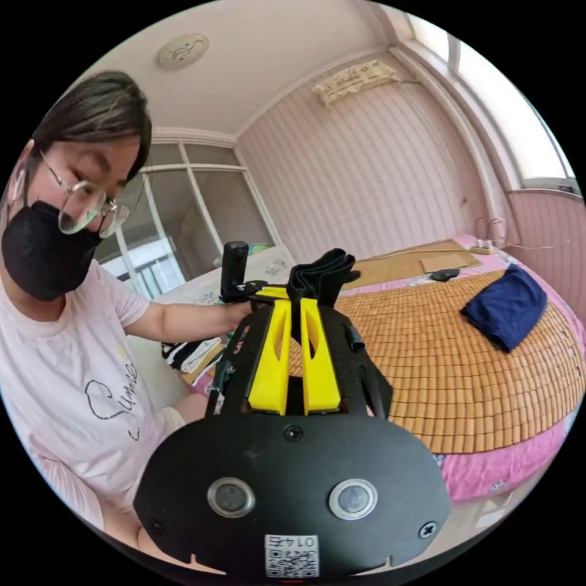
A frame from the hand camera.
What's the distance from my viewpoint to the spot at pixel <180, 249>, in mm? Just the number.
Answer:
1576
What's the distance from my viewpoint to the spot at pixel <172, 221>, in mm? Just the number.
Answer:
1489
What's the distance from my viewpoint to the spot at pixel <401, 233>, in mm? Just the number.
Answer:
1730
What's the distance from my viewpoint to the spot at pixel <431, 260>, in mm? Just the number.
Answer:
1074
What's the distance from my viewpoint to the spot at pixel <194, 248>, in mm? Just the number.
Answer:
1696
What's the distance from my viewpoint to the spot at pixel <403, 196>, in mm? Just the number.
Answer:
1519
